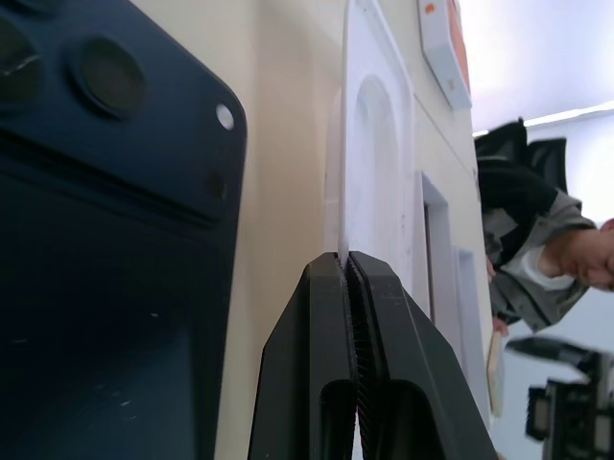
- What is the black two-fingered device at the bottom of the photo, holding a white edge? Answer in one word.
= Gripper
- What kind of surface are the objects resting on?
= They are resting on a light tan, flat tabletop.
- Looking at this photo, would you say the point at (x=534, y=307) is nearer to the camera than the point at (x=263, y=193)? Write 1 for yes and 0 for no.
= 0
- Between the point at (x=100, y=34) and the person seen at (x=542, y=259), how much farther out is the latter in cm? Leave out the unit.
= 89.9
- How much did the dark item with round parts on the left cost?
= Can't tell from the photo.
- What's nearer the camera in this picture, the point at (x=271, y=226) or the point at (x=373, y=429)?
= point at (x=373, y=429)
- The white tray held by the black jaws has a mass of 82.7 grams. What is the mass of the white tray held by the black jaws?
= The white tray has a mass of 82.7 grams.
